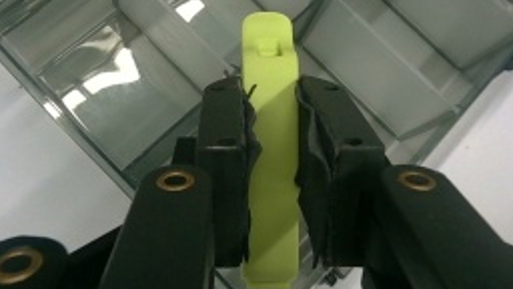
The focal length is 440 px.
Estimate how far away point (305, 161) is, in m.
0.084
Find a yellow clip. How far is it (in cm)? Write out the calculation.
Pixel: (271, 65)
Edge pixels: (271, 13), (271, 287)
Size in pixels = 287 − 13 = 274 px
Real size ≈ 6.2 cm
Distance from the camera = focal length × real size / size in pixels = 440 × 6.2 / 274 = 10.0 cm
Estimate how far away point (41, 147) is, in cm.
16.9
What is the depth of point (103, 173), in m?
0.170
